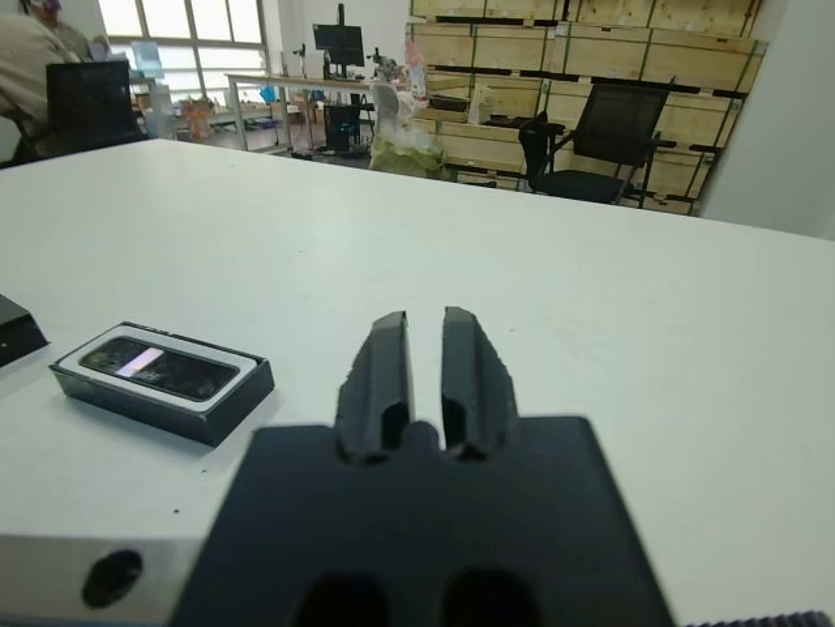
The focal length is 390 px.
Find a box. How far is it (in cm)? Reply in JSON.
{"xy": [222, 401], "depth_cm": 19.1}
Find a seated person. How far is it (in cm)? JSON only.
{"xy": [30, 59], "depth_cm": 156.1}
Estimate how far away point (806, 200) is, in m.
1.89
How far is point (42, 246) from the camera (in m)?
0.37
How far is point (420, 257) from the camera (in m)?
0.40
